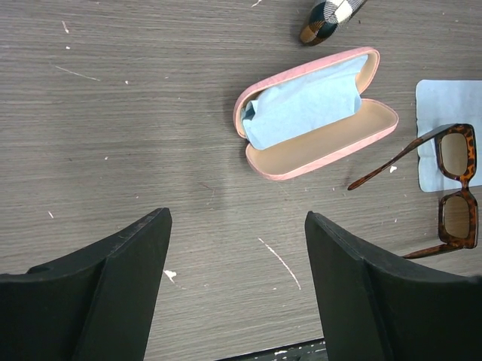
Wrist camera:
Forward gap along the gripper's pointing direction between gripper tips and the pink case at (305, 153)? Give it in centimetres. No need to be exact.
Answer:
12 cm
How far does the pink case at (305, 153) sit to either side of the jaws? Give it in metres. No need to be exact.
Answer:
right: 0.06 m
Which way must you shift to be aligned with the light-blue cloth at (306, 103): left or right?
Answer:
right
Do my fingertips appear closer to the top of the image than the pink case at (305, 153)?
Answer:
no
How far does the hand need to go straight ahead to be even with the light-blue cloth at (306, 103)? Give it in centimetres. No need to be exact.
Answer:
17 cm
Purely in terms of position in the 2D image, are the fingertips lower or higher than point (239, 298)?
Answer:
higher
